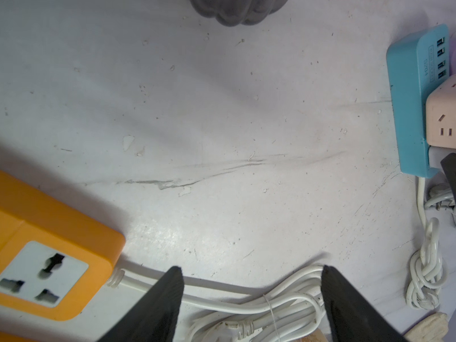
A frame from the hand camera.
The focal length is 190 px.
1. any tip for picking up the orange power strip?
Grip it by the sides of its body and don't pull on the white cord.
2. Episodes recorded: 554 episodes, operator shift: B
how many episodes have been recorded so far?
554 episodes
3. How far forward until the jaws are level with the point @ (439, 155) in m?
0.140 metres
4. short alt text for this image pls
Power strips and coiled white cables on a pale surface
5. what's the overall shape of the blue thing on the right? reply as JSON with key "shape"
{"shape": "rectangular"}
